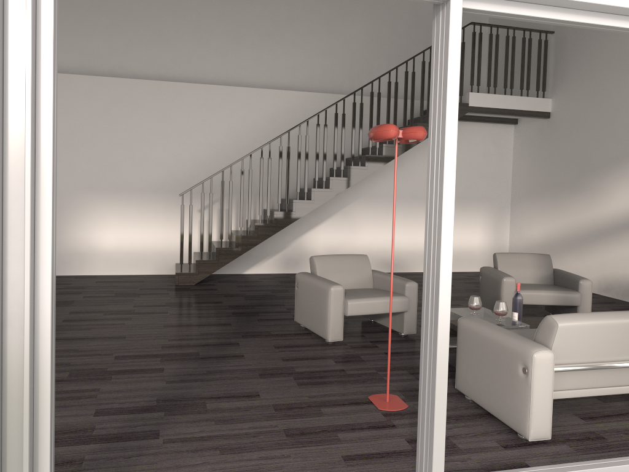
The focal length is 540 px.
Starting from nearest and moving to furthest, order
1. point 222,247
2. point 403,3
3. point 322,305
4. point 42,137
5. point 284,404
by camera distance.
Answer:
1. point 42,137
2. point 284,404
3. point 322,305
4. point 222,247
5. point 403,3

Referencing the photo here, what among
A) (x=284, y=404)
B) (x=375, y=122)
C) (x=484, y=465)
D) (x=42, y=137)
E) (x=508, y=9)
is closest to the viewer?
(x=42, y=137)

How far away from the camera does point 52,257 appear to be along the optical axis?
1.91 m

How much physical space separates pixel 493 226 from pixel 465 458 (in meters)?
7.59

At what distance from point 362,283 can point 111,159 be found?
4708 millimetres

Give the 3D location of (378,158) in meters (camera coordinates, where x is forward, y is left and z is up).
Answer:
(8.27, -0.97, 0.86)

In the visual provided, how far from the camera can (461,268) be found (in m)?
9.81

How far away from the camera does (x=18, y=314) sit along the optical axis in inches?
74.0

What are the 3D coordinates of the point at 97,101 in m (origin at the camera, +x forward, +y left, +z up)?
(8.17, 3.26, 1.70)

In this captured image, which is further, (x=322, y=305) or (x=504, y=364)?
(x=322, y=305)

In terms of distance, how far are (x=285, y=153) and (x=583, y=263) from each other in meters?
4.89

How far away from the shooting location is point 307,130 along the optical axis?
7.99 metres

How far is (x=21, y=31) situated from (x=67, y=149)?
682cm

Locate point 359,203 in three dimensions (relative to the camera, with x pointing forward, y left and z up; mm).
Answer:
(9272, -759, 201)

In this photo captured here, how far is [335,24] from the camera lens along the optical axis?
33.0 feet

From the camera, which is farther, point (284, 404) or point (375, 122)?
point (375, 122)

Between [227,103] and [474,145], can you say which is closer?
[227,103]

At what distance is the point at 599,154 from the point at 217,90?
582cm

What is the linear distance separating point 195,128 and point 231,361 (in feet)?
16.6

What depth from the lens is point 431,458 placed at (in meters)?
2.32

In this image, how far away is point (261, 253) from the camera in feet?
29.2

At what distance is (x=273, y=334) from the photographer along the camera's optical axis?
16.9 feet

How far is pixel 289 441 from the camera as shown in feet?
9.73
